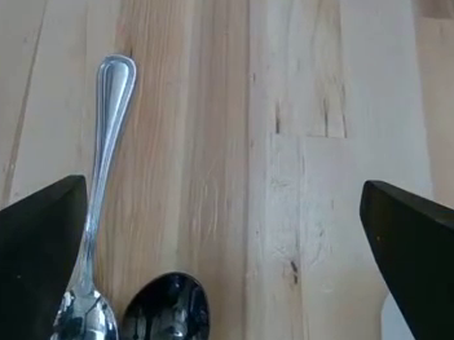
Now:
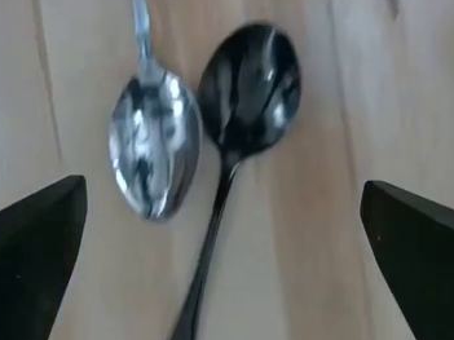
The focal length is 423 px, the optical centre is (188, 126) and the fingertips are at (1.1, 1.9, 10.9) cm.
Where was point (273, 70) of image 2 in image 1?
[183, 332]
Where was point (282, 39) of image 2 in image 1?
[200, 296]
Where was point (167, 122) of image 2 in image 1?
out of view
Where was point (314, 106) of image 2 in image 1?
out of view
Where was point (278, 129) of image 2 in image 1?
out of view
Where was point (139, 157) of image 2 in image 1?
out of view
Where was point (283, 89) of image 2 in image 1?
out of view
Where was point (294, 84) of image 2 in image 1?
out of view
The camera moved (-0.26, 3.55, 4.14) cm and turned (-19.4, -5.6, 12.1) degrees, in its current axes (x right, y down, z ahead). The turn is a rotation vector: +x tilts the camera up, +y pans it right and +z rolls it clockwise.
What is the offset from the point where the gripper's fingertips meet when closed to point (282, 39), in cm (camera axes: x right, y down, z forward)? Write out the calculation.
Same point in image 1: (200, 296)
Lens distortion: small
With the camera's turn undone = (200, 296) rotated by (19.4, 5.6, -12.1) degrees = (258, 136)
Parallax in y = 136 − 39 = 97 px
Pixels from centre = 136 − 126 = 10 px
Depth = (focal length × move down − pixels from centre × move ahead) ÷ parallax = (423 × 3.55 − 10 × 4.14) ÷ 97 = (1501.65 − 41.4) ÷ 97 = 1460.25 ÷ 97 = 15.1 cm
Right of the camera = (x − centre x) × depth ÷ focal length = (282 − 188) × 15.1 ÷ 423 = 3.4 cm
Down from the camera = (y − centre y) × depth ÷ focal length = (39 − 126) × 15.1 ÷ 423 = -3.1 cm
From the fingertips = (right, down, depth) − fingertips = (3.4, -3.1, 15.1) − (1.1, 1.9, 10.9) = (2.3, -5.0, 4.2) cm
Is that point where the fingertips would close? no
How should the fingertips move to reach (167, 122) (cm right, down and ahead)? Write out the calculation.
Same point in image 1: out of view, so can't triangulate
Estimated depth ≈ 16.2 cm
Right of the camera = (x − centre x) × depth ÷ focal length = (167 − 188) × 16.2 ÷ 423 = -0.8 cm
Down from the camera = (y − centre y) × depth ÷ focal length = (122 − 126) × 16.2 ÷ 423 = -0.2 cm
From the fingertips = (right, down, depth) − fingertips = (-0.8, -0.2, 16.2) − (1.1, 1.9, 10.9) = (-1.9, -2.1, 5.3) cm
Is that point where the fingertips would close? no
